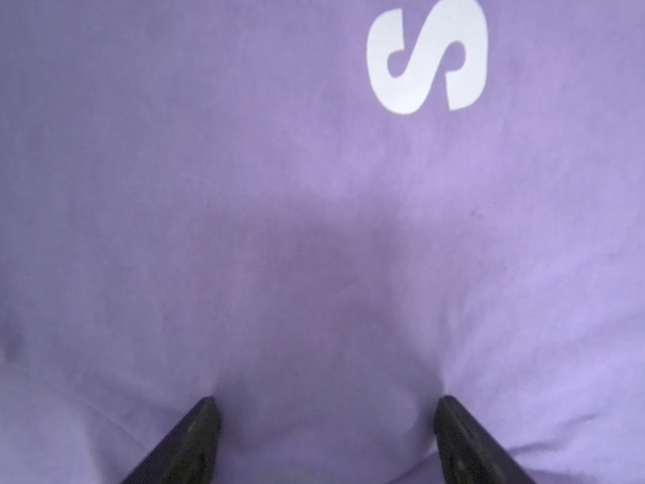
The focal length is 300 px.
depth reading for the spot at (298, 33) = 3.3 inches.
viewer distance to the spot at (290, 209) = 3.4 inches.
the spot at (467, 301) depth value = 3.4 inches.
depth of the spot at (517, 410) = 3.7 inches.
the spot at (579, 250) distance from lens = 3.3 inches.
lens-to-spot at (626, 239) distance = 3.3 inches.
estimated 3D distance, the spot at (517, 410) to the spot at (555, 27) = 4.1 inches.
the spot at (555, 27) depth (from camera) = 3.1 inches.
